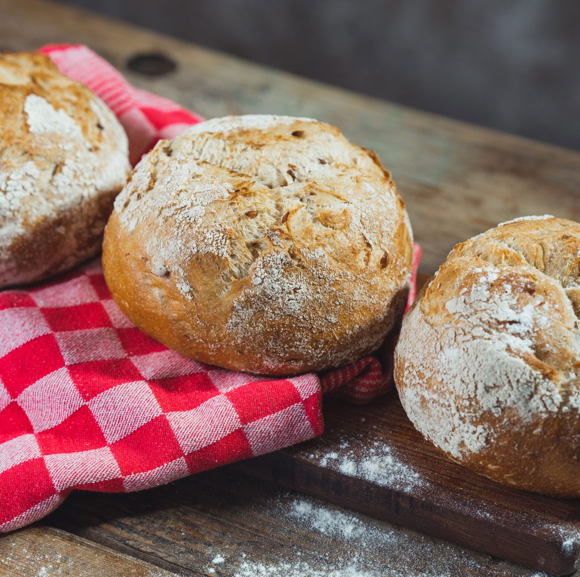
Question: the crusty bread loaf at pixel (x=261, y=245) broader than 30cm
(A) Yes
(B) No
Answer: B

